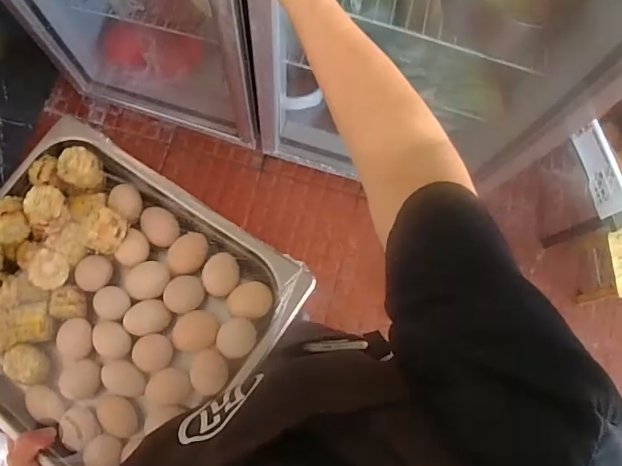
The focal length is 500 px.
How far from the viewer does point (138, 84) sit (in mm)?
1281

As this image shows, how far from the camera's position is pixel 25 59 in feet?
4.58

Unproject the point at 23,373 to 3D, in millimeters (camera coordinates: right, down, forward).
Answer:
(-300, 167, 459)

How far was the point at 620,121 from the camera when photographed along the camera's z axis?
1.03 m

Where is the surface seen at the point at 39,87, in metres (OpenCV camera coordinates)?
(-0.895, -0.460, 1.408)

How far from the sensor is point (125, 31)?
3.840 ft

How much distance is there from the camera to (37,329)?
471 millimetres

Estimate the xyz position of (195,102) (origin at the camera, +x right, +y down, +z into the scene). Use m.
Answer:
(-0.333, -0.375, 1.372)

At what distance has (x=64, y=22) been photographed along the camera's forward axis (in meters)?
1.07

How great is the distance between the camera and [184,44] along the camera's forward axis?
1225 millimetres

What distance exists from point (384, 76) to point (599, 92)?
47.8cm

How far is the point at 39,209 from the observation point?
470 millimetres

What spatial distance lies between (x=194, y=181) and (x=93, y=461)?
1064 millimetres

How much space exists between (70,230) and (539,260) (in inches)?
54.94

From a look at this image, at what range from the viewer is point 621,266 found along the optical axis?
1274 millimetres

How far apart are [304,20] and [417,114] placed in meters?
0.14
